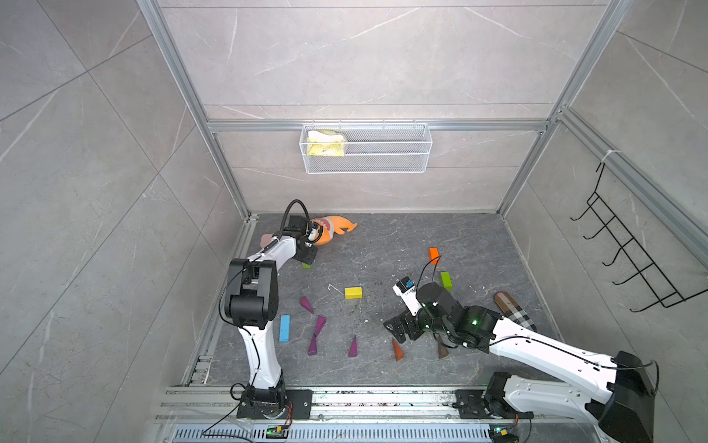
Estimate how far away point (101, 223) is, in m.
0.58
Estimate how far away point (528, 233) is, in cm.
110.4
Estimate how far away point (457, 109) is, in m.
0.91
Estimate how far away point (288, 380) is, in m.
0.80
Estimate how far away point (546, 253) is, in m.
1.00
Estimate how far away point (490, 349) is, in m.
0.53
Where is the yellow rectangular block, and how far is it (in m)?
(357, 293), 0.951 m
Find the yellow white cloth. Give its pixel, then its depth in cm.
(320, 143), 88.4 cm
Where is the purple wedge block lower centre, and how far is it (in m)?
(353, 350), 0.832 m
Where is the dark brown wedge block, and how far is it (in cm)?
(443, 351), 82.0 cm
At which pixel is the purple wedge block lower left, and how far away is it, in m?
(312, 350), 0.827 m
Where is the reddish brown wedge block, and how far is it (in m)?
(399, 353), 0.824 m
